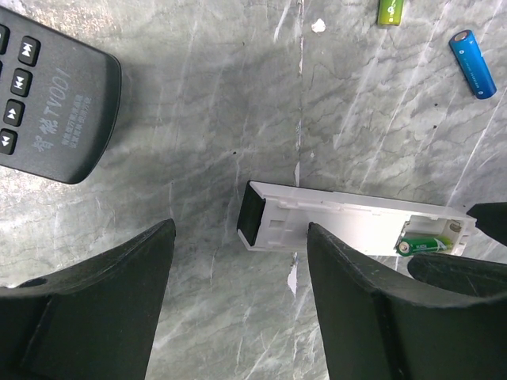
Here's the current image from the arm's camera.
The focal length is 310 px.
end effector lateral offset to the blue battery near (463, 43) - 11.6 centimetres to the right
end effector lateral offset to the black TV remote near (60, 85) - 5.5 centimetres to the left
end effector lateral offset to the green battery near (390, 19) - 6.9 centimetres to the right
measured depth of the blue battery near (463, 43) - 16.2 centimetres
